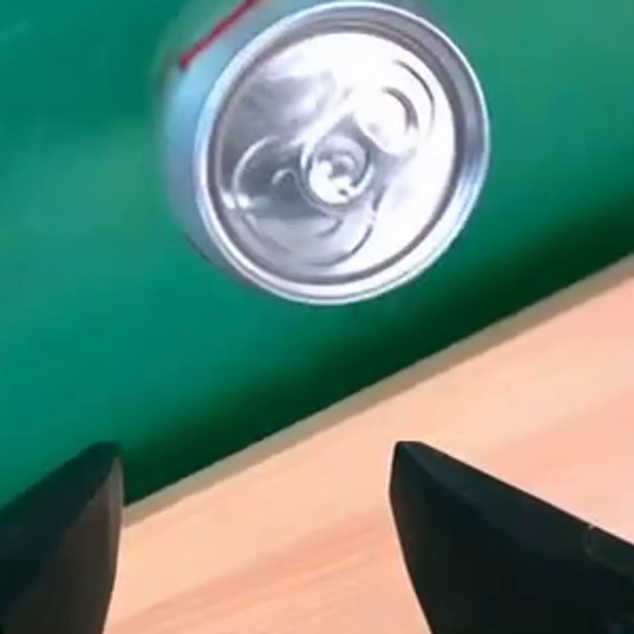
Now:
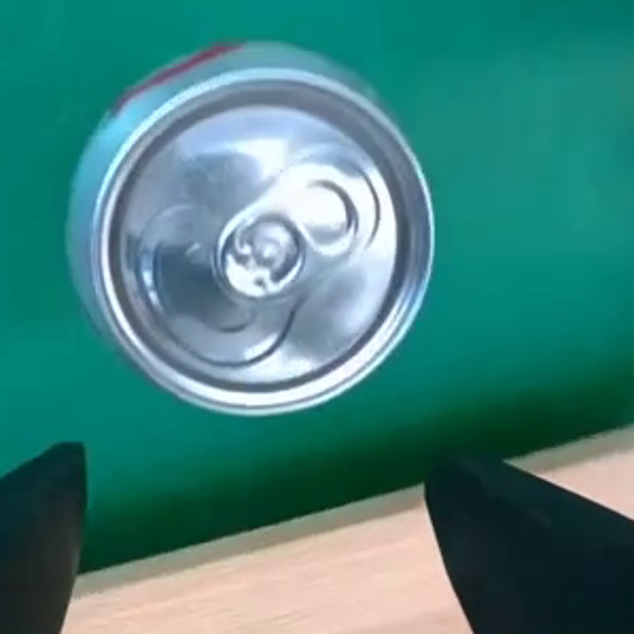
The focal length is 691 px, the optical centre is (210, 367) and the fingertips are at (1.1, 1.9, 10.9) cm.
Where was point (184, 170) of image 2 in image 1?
[260, 109]
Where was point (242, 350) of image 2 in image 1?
[339, 247]
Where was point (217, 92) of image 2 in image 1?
[278, 36]
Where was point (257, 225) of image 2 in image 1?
[331, 142]
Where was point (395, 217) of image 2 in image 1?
[449, 106]
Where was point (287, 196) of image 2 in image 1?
[351, 110]
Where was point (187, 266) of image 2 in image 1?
[277, 191]
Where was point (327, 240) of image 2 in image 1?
[392, 139]
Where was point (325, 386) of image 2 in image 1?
[412, 263]
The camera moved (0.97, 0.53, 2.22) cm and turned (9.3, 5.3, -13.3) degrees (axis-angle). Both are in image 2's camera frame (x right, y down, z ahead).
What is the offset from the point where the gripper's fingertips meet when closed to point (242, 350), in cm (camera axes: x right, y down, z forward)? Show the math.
Same point in image 1: (339, 247)
Lens distortion: small
With the camera's turn undone = (339, 247) rotated by (-9.3, -5.3, 13.3) degrees = (284, 385)
Shift in x = 284 − 242 = 42 px
Pixels from centre = 284 − 210 = 74 px
Depth = (focal length × move right − pixels from centre × move ahead) ÷ shift = (691 × 0.97 − 74 × 2.22) ÷ 42 = (670.27 − 164.28) ÷ 42 = 505.99 ÷ 42 = 12.0 cm
Right of the camera = (x − centre x) × depth ÷ focal length = (242 − 210) × 12.0 ÷ 691 = 0.6 cm
Down from the camera = (y − centre y) × depth ÷ focal length = (350 − 367) × 12.0 ÷ 691 = -0.3 cm
From the fingertips = (right, down, depth) − fingertips = (0.6, -0.3, 12.0) − (1.1, 1.9, 10.9) = (-0.5, -2.2, 1.1) cm
Would closing now pinch that exact spot? no
